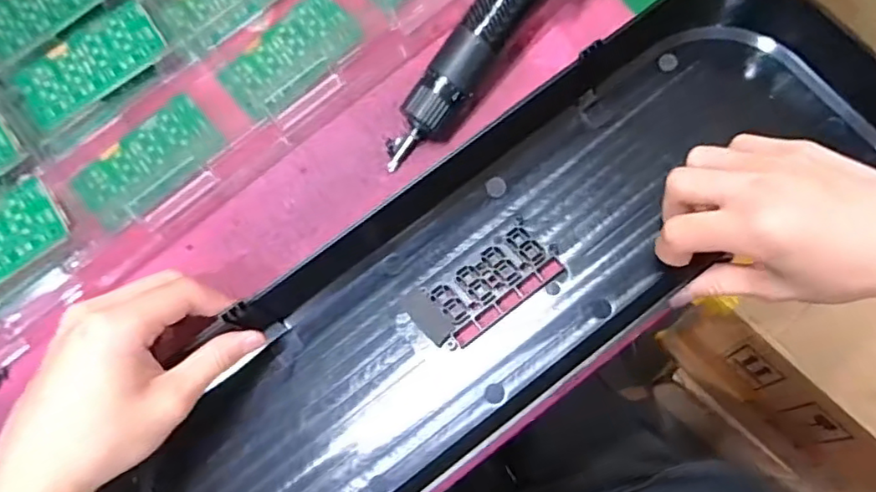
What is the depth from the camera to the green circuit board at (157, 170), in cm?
38.3
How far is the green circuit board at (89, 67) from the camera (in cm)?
39.1
